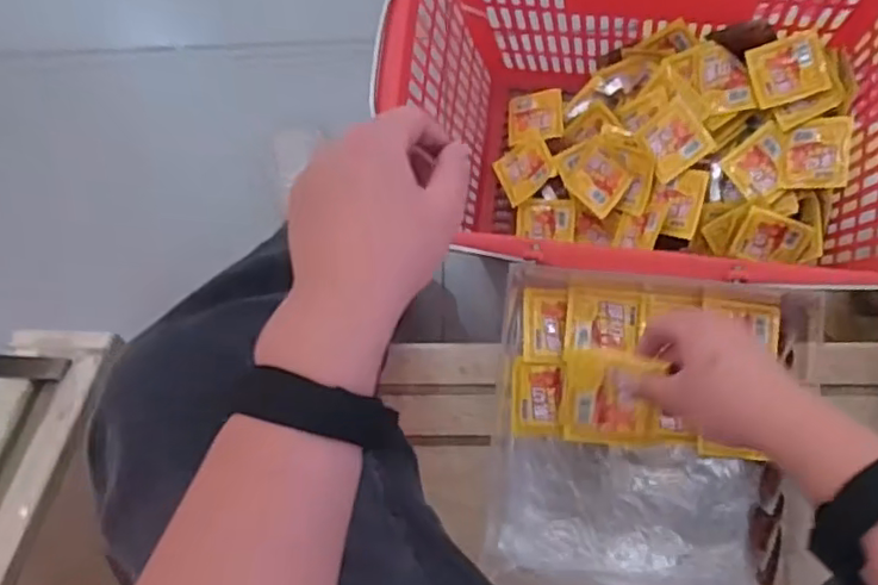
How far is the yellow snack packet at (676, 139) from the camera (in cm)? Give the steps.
Endpoints: (656, 176), (712, 137)
Actual size ≈ 7.3 cm
Apparent size = √((712 - 656)² + (176 - 137)²) = 68 px
Focal length ≈ 710 px
Distance = focal length × actual size / apparent size = 710 × 7.3 / 68 = 76.2 cm
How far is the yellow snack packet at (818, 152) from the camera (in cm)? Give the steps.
Endpoints: (820, 117), (820, 190)
Actual size ≈ 7.4 cm
Apparent size = 190 - 117 = 73 px
Distance = focal length × actual size / apparent size = 710 × 7.4 / 73 = 72.0 cm
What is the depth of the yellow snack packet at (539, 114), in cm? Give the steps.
Endpoints: (546, 89), (546, 141)
Actual size ≈ 6.3 cm
Apparent size = 141 - 89 = 52 px
Distance = focal length × actual size / apparent size = 710 × 6.3 / 52 = 86.0 cm
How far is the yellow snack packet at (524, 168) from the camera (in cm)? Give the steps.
Endpoints: (499, 183), (552, 156)
Actual size ≈ 7.1 cm
Apparent size = √((552 - 499)² + (183 - 156)²) = 59 px
Distance = focal length × actual size / apparent size = 710 × 7.1 / 59 = 85.4 cm
